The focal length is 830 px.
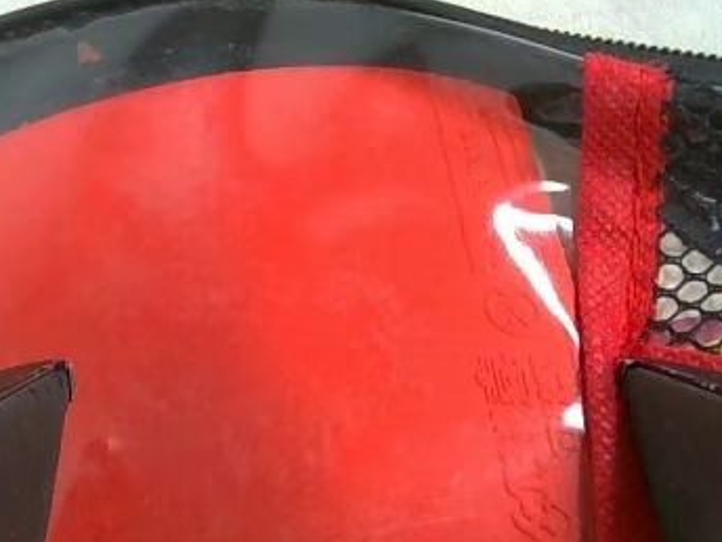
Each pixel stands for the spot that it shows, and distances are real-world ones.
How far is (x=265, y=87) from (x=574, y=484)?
78 millimetres

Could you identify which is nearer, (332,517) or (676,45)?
(332,517)

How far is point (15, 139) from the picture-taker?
0.136 meters

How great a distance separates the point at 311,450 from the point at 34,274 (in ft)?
0.171

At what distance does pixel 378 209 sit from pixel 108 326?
44mm

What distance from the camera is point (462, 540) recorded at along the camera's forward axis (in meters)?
0.103

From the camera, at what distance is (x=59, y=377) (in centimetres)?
10.5

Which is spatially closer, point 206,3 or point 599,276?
point 599,276

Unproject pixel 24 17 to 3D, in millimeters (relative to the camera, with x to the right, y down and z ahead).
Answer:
(-59, -44, 142)

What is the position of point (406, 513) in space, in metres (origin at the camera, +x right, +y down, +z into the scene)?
(0.006, 0.031, 0.105)

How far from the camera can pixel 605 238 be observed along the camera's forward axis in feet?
0.378

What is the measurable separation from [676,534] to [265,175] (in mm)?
77

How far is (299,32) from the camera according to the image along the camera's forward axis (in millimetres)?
138

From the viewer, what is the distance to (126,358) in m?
0.118

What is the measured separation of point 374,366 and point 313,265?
0.74 inches

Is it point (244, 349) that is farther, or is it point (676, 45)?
point (676, 45)

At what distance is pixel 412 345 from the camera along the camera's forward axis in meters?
0.116

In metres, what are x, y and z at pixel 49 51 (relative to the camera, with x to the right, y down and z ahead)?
(-0.054, -0.038, 0.140)

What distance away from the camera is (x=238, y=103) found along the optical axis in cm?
13.7

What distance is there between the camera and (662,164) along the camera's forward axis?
116 millimetres

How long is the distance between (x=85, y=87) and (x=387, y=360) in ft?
0.233
